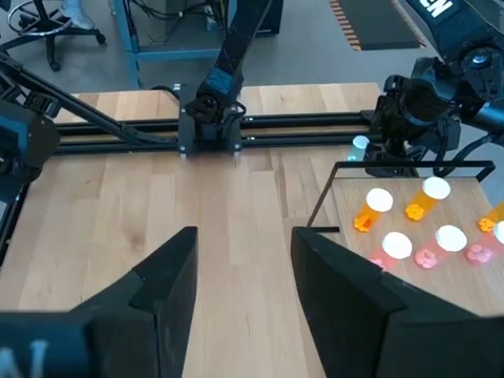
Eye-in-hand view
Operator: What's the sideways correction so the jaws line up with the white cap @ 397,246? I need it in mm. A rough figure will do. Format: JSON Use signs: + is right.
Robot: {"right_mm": 179}
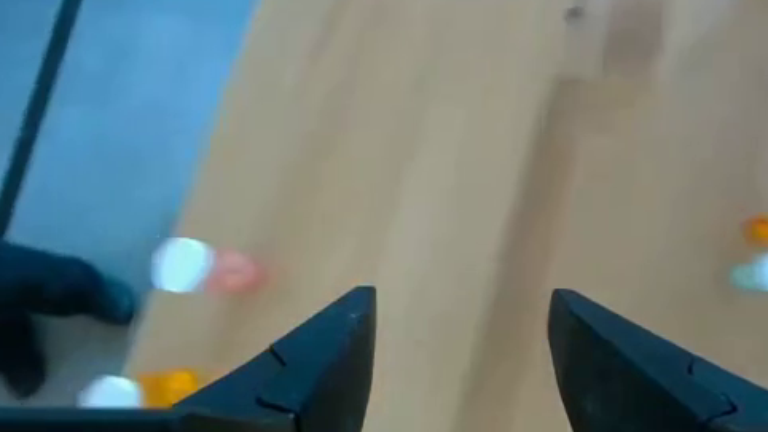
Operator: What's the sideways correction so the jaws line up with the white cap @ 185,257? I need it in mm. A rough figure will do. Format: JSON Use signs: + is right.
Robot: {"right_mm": -122}
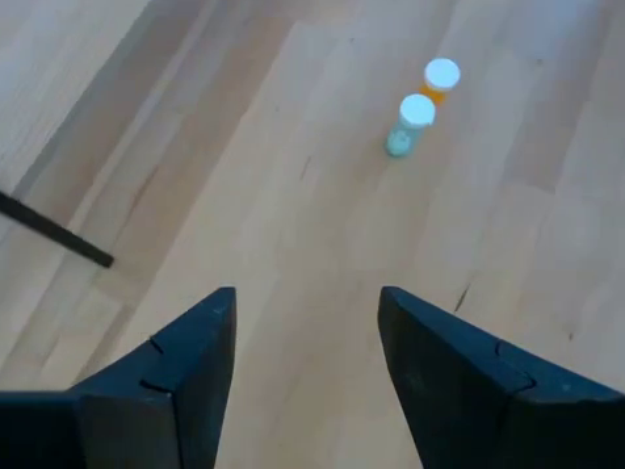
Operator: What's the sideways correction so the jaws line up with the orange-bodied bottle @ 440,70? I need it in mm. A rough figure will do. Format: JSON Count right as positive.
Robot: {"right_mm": 130}
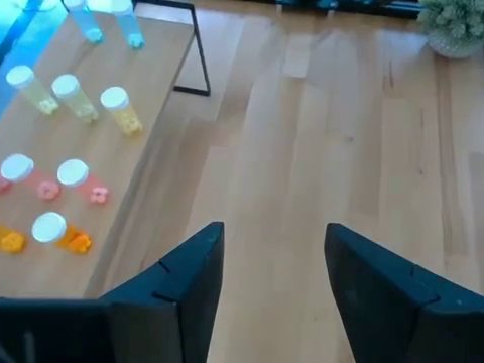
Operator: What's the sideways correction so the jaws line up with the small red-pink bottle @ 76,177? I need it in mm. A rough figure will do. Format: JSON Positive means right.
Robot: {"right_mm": -170}
